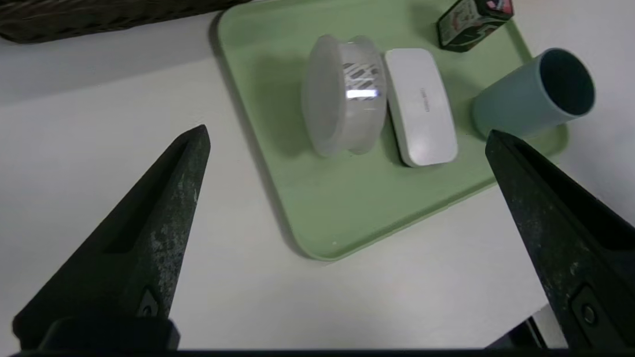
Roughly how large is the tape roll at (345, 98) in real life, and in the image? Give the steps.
Physical size ~ 8.6 cm
Opposite edges: (344, 43), (344, 149)
Size in the image = 149 - 43 = 106 px
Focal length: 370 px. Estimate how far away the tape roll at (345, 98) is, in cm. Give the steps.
Distance from the camera = focal length * physical size / size in the image = 370 * 8.6 / 106 = 30.0 cm
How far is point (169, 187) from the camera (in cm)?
9.1
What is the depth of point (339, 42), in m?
0.300
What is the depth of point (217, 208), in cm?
32.9
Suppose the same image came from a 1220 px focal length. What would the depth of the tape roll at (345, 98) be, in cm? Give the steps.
Distance from the camera = focal length * physical size / size in the image = 1220 * 8.6 / 106 = 99.0 cm
